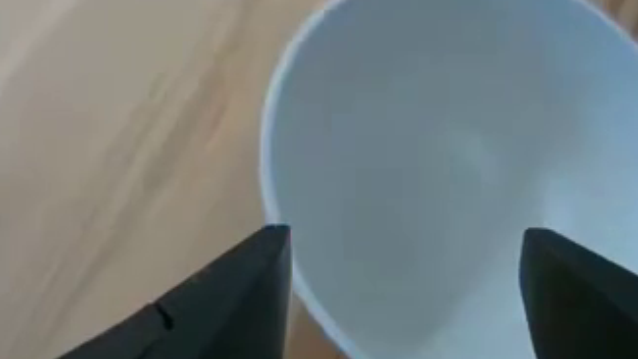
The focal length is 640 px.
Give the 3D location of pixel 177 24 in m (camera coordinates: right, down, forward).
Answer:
(-0.059, -0.065, 0.267)

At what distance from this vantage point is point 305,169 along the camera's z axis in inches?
9.90

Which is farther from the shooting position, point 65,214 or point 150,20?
point 150,20

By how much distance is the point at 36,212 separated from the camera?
234 millimetres

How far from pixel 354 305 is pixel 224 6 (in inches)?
5.37

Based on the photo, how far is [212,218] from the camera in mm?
245

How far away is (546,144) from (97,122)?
0.180 metres

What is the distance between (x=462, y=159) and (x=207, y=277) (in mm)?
203

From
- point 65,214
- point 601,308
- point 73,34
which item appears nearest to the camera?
point 601,308

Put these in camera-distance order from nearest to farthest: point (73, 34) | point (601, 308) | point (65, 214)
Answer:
point (601, 308) → point (65, 214) → point (73, 34)

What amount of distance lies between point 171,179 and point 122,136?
25 mm

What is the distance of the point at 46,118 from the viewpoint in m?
0.245

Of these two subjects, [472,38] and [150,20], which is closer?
[472,38]

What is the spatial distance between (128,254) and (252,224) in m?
0.046

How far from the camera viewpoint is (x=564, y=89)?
0.788ft

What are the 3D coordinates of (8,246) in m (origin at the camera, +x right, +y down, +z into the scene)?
(-0.108, 0.023, 0.229)

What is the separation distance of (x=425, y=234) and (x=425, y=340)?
0.042 metres

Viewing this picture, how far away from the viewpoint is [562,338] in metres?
0.089

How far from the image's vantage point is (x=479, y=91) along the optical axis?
0.848 ft

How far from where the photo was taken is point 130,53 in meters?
0.259

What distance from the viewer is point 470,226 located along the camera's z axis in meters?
0.263

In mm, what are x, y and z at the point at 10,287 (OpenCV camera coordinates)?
(-105, 37, 225)

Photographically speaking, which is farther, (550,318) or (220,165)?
(220,165)
